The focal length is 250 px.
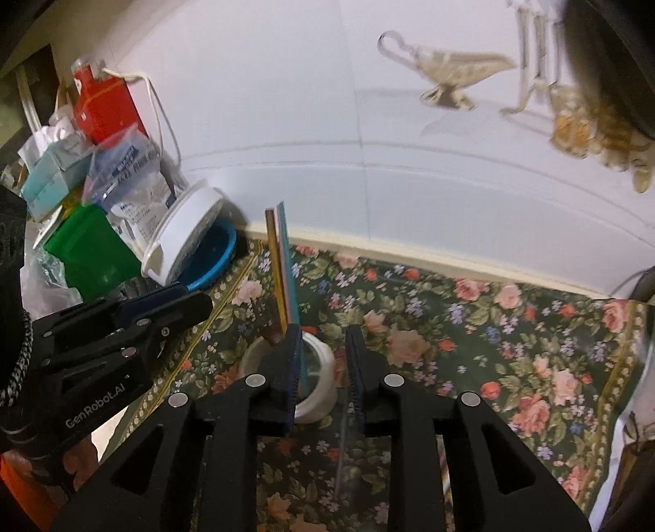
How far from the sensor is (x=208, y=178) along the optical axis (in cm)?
40.9

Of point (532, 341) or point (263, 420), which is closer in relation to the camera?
point (263, 420)

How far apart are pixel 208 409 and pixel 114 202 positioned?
371mm

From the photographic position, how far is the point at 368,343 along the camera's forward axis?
316mm

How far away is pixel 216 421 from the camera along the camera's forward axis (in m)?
0.061

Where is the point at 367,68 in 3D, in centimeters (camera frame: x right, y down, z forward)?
(4.7, -20.2, 18.9)

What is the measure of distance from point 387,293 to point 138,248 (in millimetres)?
390

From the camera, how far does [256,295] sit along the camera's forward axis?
0.404m

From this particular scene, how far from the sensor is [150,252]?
0.952ft

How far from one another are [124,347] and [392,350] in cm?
29.2

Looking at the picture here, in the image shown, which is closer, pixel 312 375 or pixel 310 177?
pixel 312 375

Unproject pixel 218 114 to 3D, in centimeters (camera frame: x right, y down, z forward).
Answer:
(-14.7, -22.6, 29.3)

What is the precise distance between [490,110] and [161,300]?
319 mm

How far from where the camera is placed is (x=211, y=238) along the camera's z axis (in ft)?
1.542

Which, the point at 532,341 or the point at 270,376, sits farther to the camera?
the point at 532,341

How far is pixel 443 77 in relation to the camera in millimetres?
164

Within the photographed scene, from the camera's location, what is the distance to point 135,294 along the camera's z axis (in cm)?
38.3

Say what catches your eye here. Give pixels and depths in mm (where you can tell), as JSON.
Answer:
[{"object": "cup", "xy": [323, 388], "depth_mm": 205}, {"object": "green box", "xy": [90, 249]}, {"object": "teal handle", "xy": [288, 266], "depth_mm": 229}]
